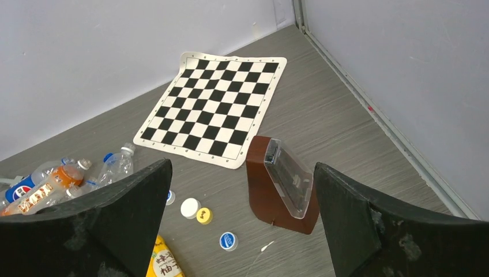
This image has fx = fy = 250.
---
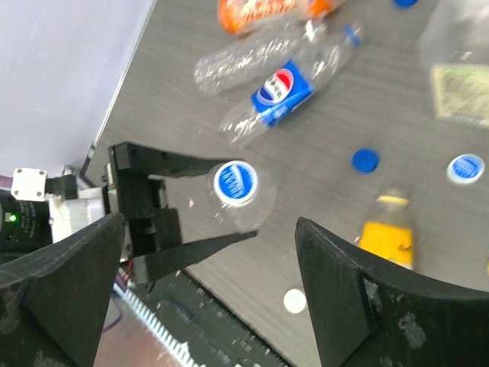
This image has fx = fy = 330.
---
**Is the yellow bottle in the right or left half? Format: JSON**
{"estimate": "right"}

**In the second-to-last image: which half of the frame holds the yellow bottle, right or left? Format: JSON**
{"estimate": "left"}

